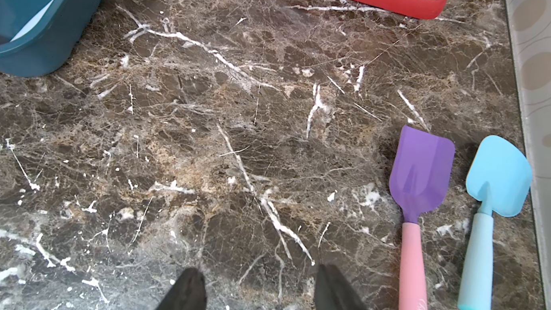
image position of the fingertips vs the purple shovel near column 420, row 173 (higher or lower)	lower
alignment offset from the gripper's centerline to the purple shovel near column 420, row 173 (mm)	179 to the right, 93 down
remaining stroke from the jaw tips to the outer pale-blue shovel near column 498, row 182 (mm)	197
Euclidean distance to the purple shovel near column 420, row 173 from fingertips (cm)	27.7
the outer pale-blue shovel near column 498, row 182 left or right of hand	right
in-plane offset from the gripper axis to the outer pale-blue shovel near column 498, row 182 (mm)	279 to the right, 109 down
